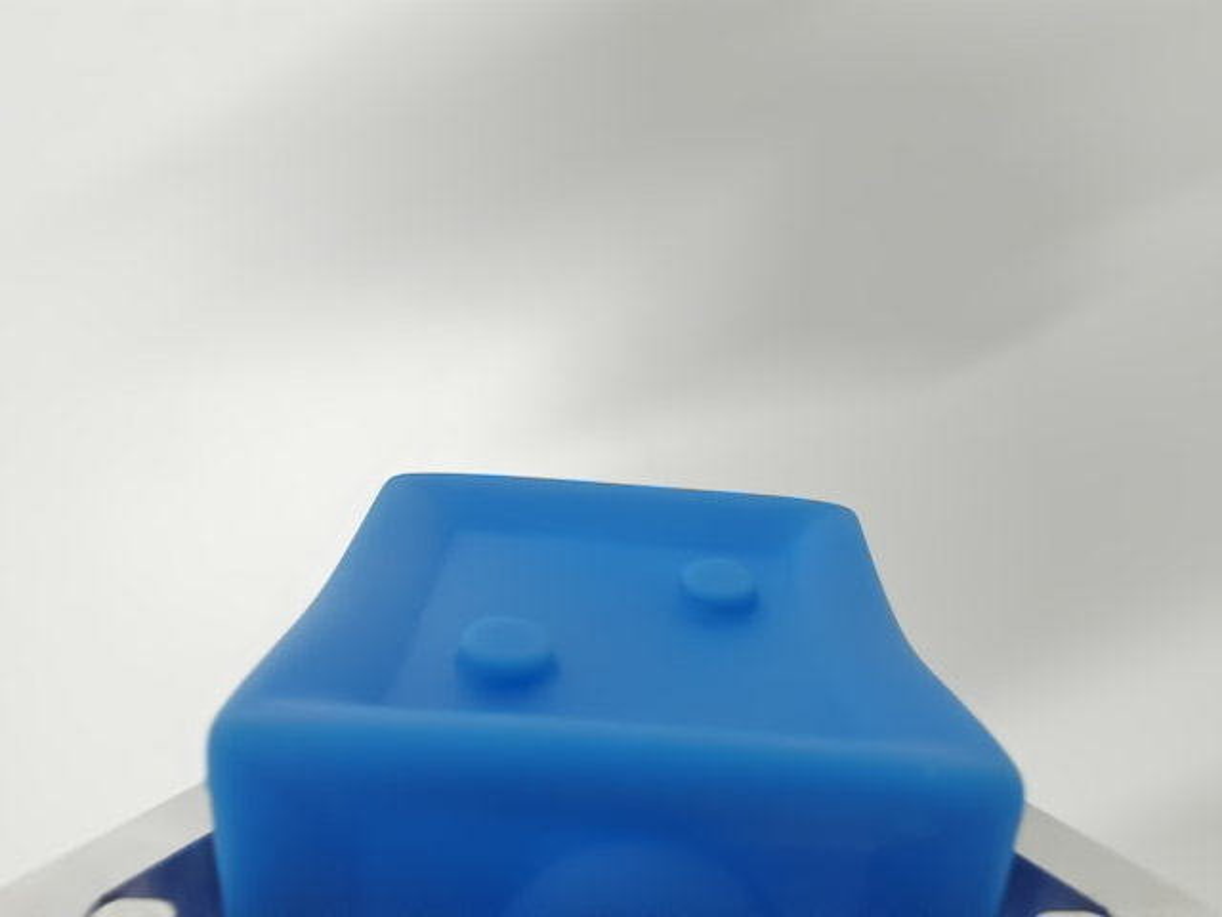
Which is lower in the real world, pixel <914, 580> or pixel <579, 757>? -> pixel <914, 580>
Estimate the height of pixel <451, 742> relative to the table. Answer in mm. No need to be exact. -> 160 millimeters
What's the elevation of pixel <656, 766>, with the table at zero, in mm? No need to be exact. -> 160 millimeters
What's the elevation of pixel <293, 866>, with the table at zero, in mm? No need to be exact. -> 161 millimeters
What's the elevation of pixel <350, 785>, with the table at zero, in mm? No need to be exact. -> 161 millimeters
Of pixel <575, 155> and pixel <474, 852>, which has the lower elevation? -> pixel <575, 155>
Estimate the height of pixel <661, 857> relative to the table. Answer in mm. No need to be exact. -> 161 millimeters
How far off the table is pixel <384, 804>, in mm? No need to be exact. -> 161 millimeters
